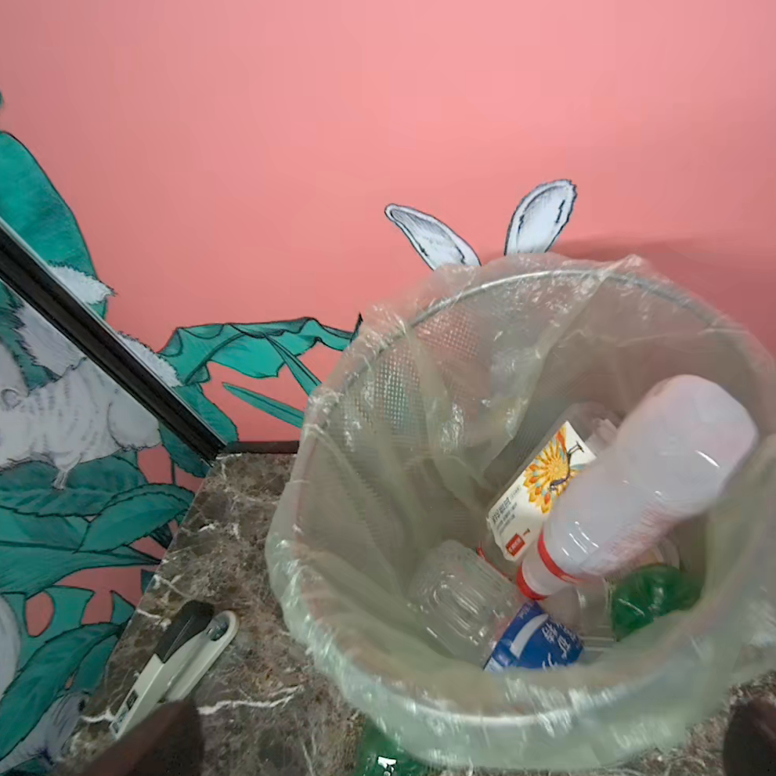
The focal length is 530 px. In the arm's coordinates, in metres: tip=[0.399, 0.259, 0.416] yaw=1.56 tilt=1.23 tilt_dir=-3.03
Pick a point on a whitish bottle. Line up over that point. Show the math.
Whitish bottle: pixel (640, 483)
Going straight down, the gripper lands: below the image
Error right in the image ≈ 0.053 m
Error up in the image ≈ 0.126 m
Image right, in the arm's axes = (cos(yaw), sin(yaw)) = (cos(1.56), sin(1.56)) = (0.011, 1.000)
Image up, in the arm's axes = (-sin(yaw), cos(yaw)) = (-1.000, 0.011)
Move = error right × image right + error up × image up = 0.053 × (0.011, 1.000) + 0.126 × (-1.000, 0.011) = (-0.125, 0.054) m
Target = tip + move = (0.399, 0.259) + (-0.125, 0.054) = (0.274, 0.313) m
Length of the move = √((-0.125)² + 0.054²) = 0.136 m
Lined up to begin with (within 0.02 m)? 0.136 ≥ 0.02, so no
